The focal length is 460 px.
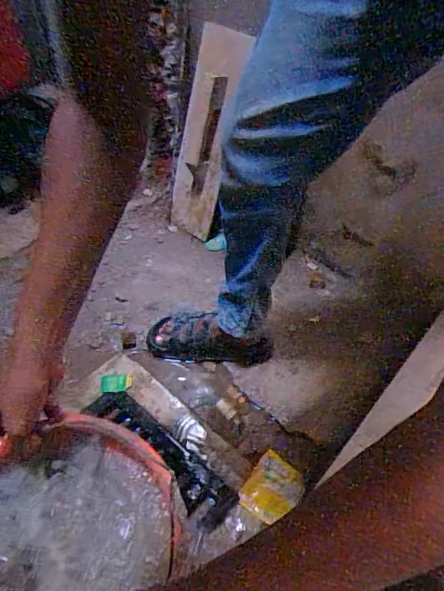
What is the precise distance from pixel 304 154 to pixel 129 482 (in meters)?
0.484

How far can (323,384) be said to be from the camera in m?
1.002

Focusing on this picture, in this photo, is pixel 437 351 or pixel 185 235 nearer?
pixel 437 351

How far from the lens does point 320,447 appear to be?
924mm

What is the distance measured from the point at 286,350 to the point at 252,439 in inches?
8.88

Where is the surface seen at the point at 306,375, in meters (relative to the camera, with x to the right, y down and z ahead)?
(0.189, 0.180, 1.024)

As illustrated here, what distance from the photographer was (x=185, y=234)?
129.7 cm

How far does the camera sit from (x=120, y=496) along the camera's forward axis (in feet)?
1.614

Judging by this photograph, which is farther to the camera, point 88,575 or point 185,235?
point 185,235

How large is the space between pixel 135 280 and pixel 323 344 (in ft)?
1.594

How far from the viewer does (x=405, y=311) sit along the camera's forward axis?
1.009 metres

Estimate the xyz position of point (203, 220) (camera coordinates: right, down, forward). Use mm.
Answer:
(-48, -199, 1209)

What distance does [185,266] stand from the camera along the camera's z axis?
1.250 m

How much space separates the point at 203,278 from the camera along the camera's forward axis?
1.252 m

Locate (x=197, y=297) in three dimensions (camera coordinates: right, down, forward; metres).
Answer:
(-0.065, 0.006, 1.213)

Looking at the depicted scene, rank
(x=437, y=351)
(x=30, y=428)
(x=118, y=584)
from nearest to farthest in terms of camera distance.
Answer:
1. (x=118, y=584)
2. (x=30, y=428)
3. (x=437, y=351)

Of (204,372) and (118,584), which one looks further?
(204,372)

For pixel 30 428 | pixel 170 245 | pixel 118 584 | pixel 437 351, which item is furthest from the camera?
pixel 170 245

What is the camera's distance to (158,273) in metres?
1.202

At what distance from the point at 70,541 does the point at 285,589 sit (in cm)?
32.1

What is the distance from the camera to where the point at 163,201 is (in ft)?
4.326

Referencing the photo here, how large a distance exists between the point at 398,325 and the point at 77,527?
0.774 m

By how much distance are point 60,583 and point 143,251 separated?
878 mm
